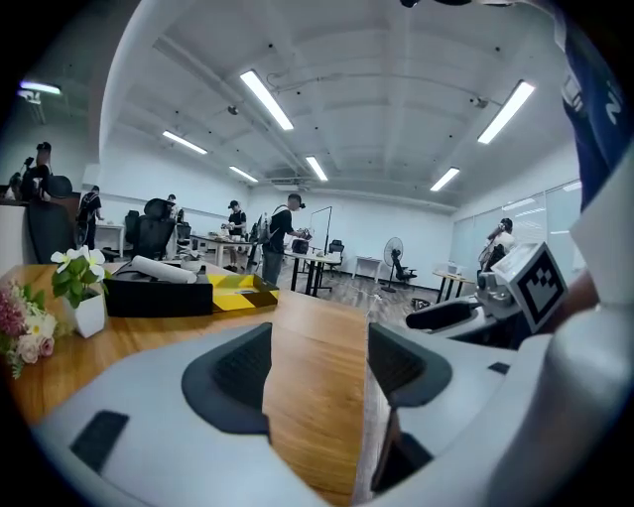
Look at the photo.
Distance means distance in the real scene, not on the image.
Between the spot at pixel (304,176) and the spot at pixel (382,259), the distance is 3.93 meters.
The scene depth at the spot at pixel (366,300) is 2.78 meters.
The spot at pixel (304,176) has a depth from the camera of 4.96 meters.
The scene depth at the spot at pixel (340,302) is 2.52 meters.
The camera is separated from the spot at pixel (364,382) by 0.19 meters.
